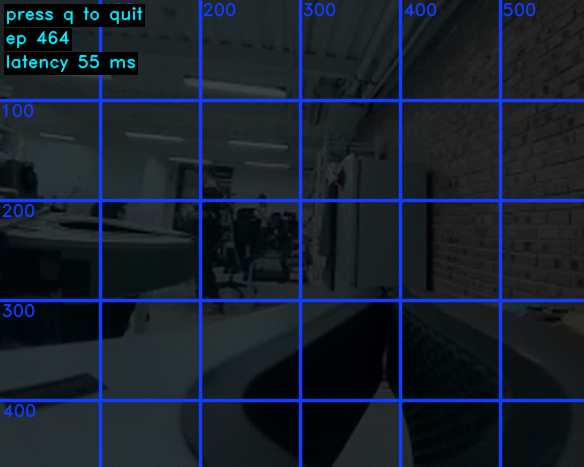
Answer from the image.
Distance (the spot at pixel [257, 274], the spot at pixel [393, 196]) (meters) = 2.17
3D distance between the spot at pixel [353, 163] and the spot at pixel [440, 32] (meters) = 1.20
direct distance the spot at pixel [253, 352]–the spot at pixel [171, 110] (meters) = 5.13
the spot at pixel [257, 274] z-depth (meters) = 3.81
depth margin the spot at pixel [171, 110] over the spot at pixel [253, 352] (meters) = 4.47
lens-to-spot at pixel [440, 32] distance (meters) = 1.82
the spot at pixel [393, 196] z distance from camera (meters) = 2.04
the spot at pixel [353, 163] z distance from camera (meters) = 2.03
